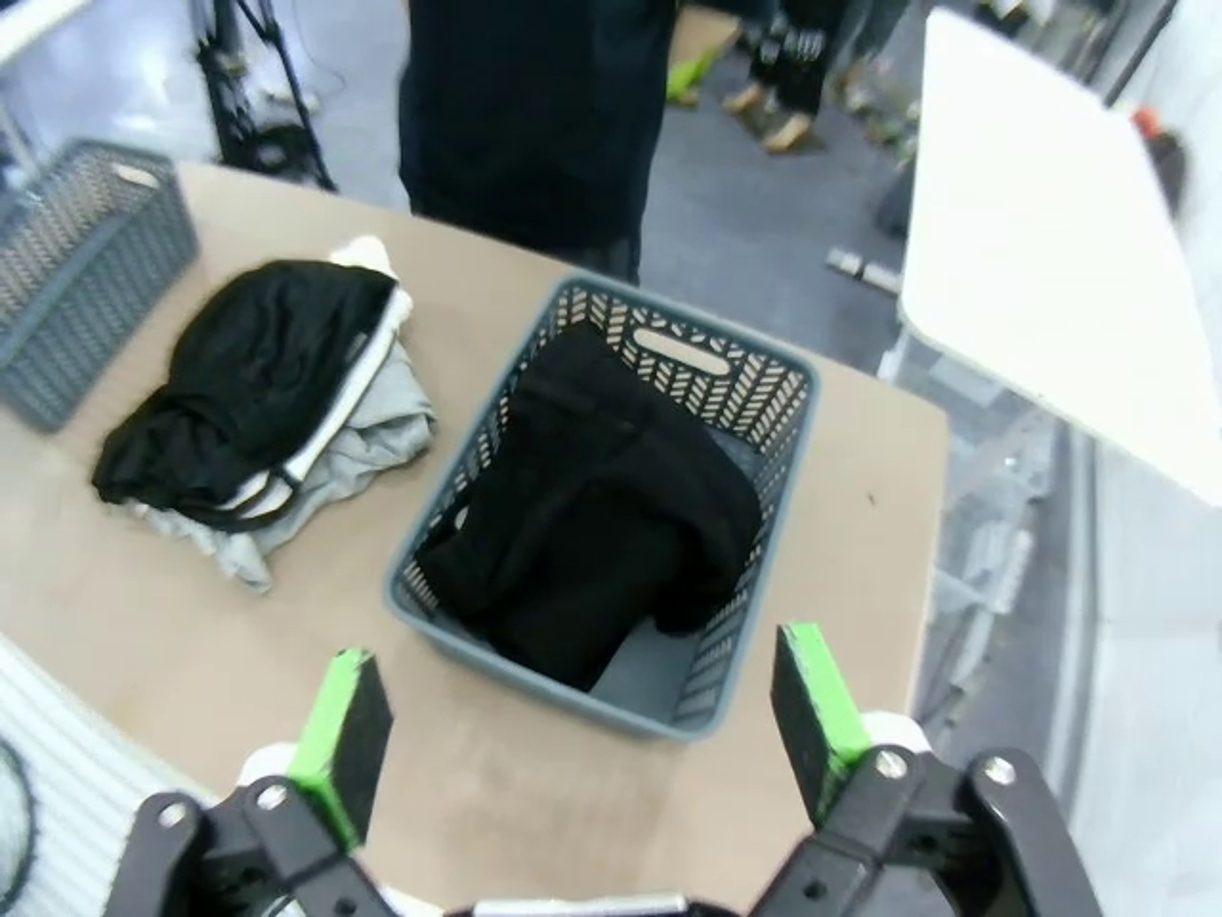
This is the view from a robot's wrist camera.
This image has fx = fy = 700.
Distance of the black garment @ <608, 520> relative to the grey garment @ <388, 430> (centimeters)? 23.1 cm
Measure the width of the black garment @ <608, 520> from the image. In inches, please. 8.0 in
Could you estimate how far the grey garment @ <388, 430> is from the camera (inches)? 22.0 in
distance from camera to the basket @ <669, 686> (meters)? 0.518 m
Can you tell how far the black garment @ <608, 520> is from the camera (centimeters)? 43.5 cm
